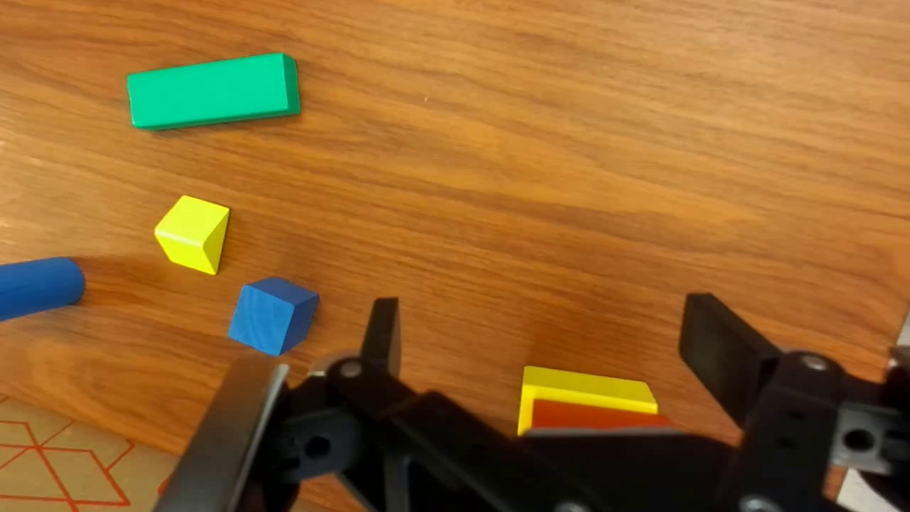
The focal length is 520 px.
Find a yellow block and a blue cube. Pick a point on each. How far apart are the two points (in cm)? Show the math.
Yellow block: at (190, 228), depth ≈ 27.9 cm
Blue cube: at (276, 304), depth ≈ 26.0 cm
Difference across the image ≈ 6.5 cm
Depth difference = 27.9 - 26.0 = 1.9 cm
Distance = √(difference across the image² + depth difference²) = √(6.5² + 1.9²) = 6.8 cm
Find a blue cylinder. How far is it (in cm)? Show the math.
Position in the image: (43, 283)
Edges: (36, 260), (43, 310)
Size in the image = √((43 - 36)² + (310 - 260)²) = 50 px
Actual size ≈ 2.8 cm
Depth = focal length · actual size / size in the image = 520 · 2.8 / 50 = 29.1 cm
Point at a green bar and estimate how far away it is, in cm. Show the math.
Position in the image: (235, 89)
Edges: (130, 101), (296, 82)
Size in the image = √((296 - 130)² + (101 - 82)²) = 167 px
Actual size ≈ 9.2 cm
Depth = focal length · actual size / size in the image = 520 · 9.2 / 167 = 28.6 cm
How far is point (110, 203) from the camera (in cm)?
30.4
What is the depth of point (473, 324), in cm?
27.3
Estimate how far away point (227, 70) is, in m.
0.27
